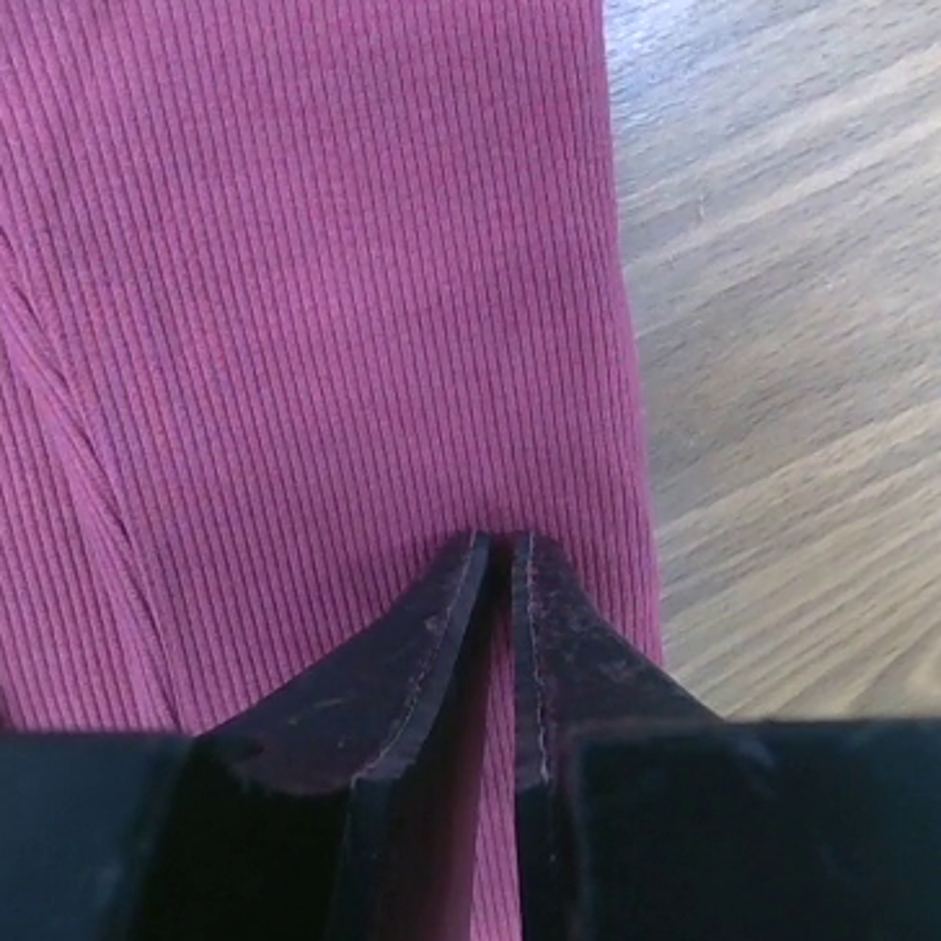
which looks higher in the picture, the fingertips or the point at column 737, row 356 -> The point at column 737, row 356.
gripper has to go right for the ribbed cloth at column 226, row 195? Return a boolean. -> False
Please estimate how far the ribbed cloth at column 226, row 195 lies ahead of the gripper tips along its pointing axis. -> Approximately 2.4 centimeters.
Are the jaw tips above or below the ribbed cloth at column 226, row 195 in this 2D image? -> Below.
